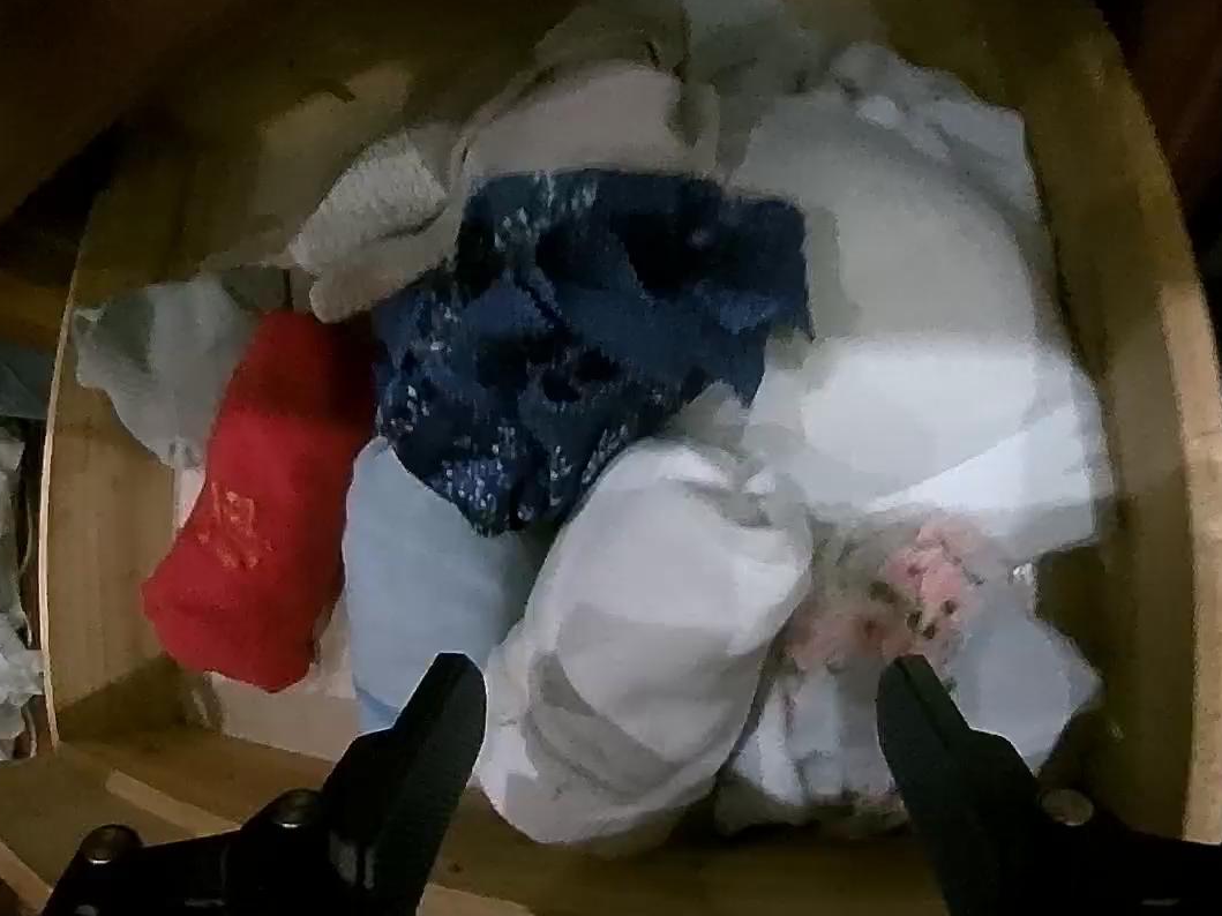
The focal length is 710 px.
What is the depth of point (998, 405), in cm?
14.7
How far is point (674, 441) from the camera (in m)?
0.14
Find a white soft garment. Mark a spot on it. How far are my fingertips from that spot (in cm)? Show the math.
Where the fingertips would meet: pixel (687, 679), depth ~ 12.9 cm
White soft garment: pixel (622, 684), depth ~ 13.3 cm
Forward = object depth - fingertip depth = 13.3 - 12.9 = 0.4 cm
Right of the fingertips ~ -1.2 cm
Down from the fingertips ~ 0.2 cm
Total distance = sqrt(forward**2 + right**2 + down**2) = sqrt(0.4**2 + (-1.2)**2 + 0.2**2) = 1.3 cm
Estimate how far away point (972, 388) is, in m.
0.15
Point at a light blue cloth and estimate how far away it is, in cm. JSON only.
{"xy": [429, 585], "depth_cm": 16.8}
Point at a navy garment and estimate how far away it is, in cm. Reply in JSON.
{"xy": [590, 303], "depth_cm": 11.3}
